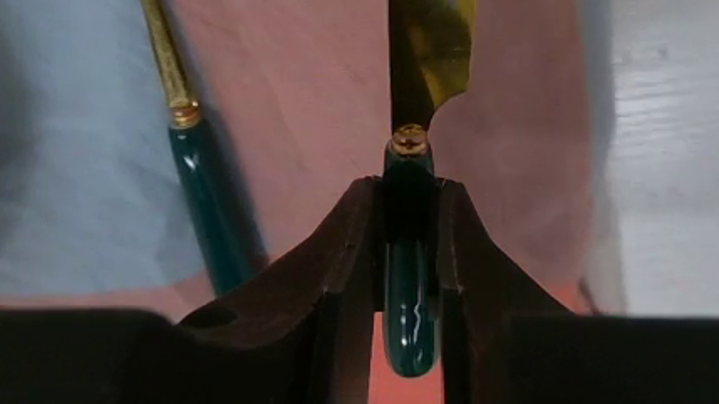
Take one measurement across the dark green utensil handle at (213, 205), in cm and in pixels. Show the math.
Physical size ~ 1.4 cm
Opposite edges: (189, 213), (237, 198)
Apparent size = sqrt((237 - 189)**2 + (213 - 198)**2) = 50 px
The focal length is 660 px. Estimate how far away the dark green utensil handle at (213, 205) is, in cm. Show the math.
Distance from the camera = focal length * physical size / apparent size = 660 * 1.4 / 50 = 18.5 cm
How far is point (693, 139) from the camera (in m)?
0.188
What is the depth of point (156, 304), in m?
0.210
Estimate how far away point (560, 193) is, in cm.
18.7
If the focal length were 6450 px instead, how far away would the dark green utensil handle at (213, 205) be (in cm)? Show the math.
Distance from the camera = focal length * physical size / apparent size = 6450 * 1.4 / 50 = 180.6 cm
